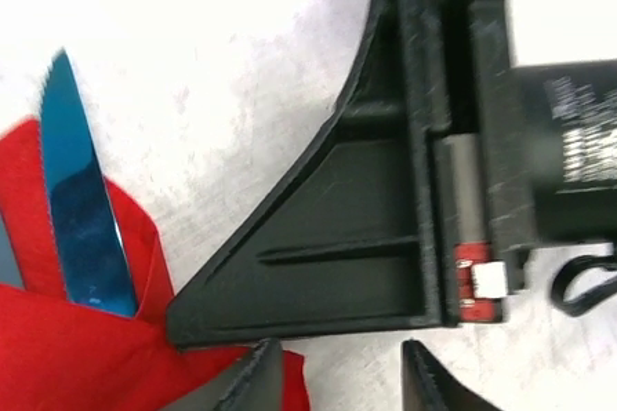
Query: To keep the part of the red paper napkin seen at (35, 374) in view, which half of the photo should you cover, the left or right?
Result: Right
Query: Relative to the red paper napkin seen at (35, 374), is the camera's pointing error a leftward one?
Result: No
